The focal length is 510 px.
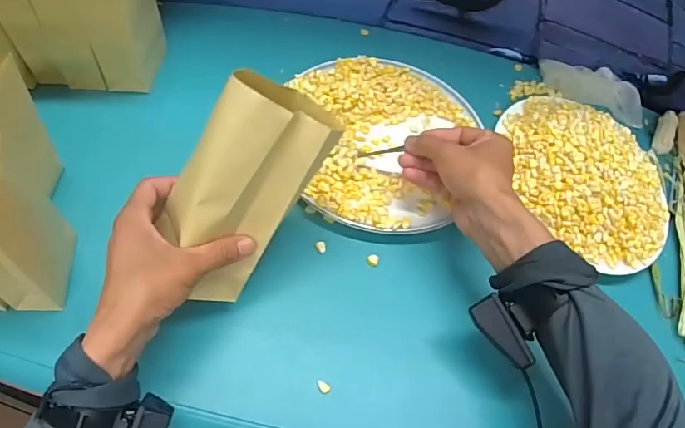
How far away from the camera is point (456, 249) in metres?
0.532

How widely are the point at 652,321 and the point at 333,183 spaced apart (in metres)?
0.397

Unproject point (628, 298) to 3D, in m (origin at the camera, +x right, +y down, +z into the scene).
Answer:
(0.334, 0.083, 0.519)

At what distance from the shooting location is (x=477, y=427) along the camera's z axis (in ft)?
1.413

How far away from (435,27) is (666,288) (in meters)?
0.454

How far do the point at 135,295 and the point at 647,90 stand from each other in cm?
75.1

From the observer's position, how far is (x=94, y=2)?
473 mm

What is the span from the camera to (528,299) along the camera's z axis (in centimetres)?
39.9

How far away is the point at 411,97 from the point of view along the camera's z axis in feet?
1.998

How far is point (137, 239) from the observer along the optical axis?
1.209 feet

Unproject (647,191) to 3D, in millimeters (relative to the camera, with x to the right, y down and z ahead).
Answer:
(370, -42, 540)

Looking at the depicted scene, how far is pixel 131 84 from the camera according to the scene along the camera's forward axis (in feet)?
1.913

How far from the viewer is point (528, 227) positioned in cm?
40.6

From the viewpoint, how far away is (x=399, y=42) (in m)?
0.700

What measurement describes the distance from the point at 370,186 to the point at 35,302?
0.360m

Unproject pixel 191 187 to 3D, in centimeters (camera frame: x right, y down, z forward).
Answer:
(-11.5, -2.2, 38.4)

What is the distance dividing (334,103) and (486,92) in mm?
222
